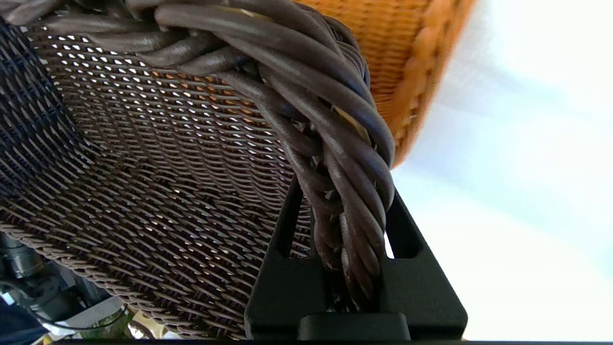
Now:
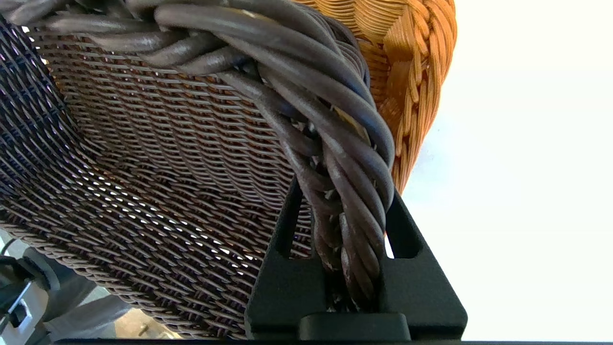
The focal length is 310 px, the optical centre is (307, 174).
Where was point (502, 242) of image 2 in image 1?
[529, 156]
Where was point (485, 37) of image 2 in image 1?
out of view
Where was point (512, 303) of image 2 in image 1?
[533, 217]
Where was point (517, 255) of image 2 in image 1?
[543, 168]
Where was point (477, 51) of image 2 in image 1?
out of view
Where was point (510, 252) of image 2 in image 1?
[536, 166]
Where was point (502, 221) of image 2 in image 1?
[531, 135]
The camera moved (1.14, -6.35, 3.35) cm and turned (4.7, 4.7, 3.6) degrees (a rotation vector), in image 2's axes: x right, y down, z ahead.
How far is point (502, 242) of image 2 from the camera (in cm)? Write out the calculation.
In image 1: (529, 156)
Lens distortion: small
With the camera's turn undone = (529, 156) rotated by (-4.7, -4.7, -3.6) degrees = (491, 169)
Parallax in y = 169 - 242 = -73 px
Pixels from centre = 169 - 174 = -5 px
Depth = (focal length * move down - pixels from centre * move ahead) / parallax = (310 * (-6.35) - (-5) * 3.35) / (-73) = (-1968.5 - (-16.75)) / (-73) = -1951.75 / (-73) = 26.7 cm
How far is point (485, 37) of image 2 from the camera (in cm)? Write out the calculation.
In image 1: out of view, so can't triangulate
Depth by eye ≈ 21.8 cm
